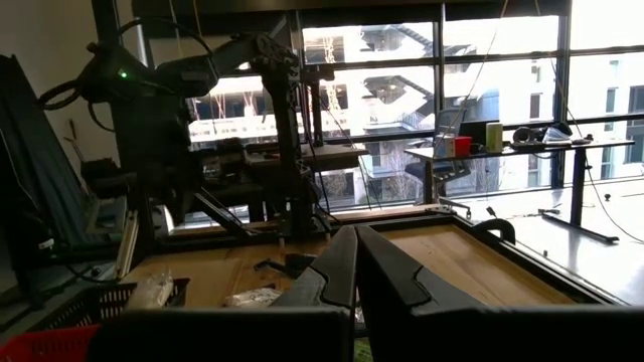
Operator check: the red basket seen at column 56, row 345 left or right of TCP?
left
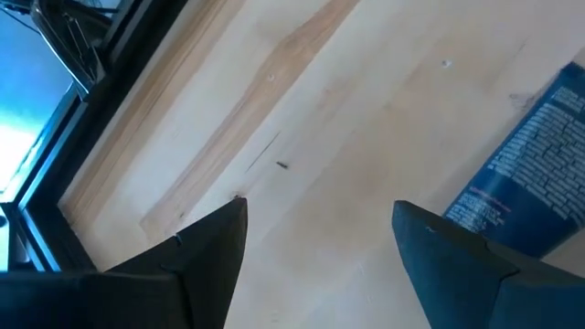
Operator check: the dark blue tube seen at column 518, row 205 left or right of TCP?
right
